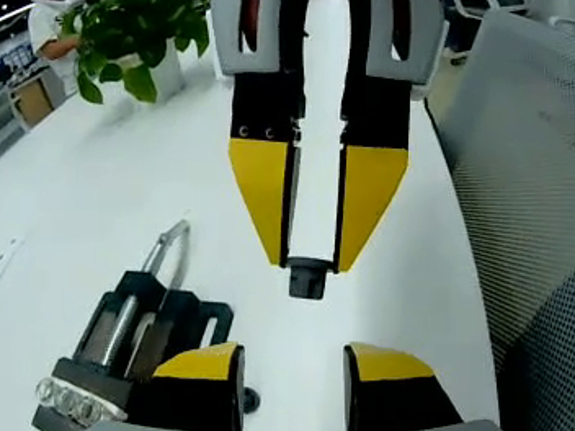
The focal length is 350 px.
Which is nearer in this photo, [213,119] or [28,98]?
[213,119]

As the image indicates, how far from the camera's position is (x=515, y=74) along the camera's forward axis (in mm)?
243

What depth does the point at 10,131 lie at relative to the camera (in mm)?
2217

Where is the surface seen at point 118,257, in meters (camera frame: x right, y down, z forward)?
(-0.179, 0.046, 0.334)

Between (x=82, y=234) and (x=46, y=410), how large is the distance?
0.869 ft

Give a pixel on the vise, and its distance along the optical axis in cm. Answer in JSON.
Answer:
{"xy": [136, 333], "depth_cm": 22.5}

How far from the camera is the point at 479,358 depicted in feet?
0.59

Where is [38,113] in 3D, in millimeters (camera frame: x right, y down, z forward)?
(-3281, -1293, 3527)

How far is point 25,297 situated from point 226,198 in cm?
27.8

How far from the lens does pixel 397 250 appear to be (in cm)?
26.3

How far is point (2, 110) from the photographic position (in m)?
2.10

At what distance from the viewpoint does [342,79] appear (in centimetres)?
54.3

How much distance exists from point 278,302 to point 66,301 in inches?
9.07

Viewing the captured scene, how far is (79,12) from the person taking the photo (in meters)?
0.53

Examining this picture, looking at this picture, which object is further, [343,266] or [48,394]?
[48,394]

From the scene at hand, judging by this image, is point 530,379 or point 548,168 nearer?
point 530,379

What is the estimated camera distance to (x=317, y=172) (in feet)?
1.19

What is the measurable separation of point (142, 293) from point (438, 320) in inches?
8.28
